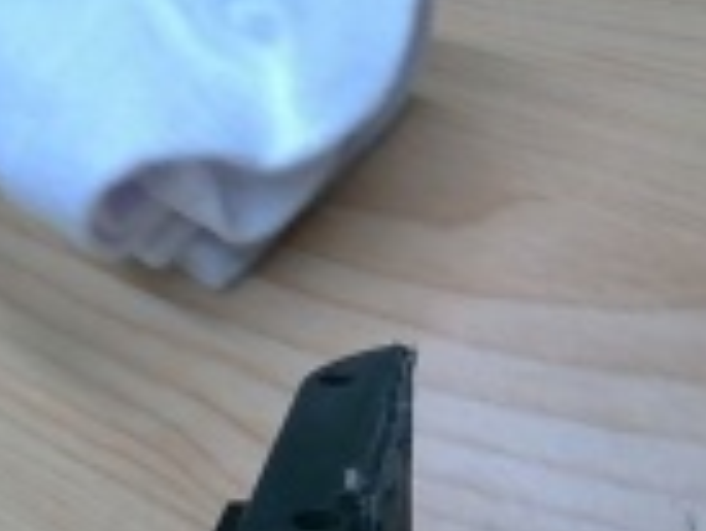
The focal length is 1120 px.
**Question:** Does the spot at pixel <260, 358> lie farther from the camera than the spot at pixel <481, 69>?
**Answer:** Nope.

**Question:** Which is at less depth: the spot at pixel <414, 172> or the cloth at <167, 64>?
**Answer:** The cloth at <167, 64>.

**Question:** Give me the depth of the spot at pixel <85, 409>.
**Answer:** 0.197 m.

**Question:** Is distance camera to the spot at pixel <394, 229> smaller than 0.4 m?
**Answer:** Yep.

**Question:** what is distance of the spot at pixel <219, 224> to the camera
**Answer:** 0.189 m.

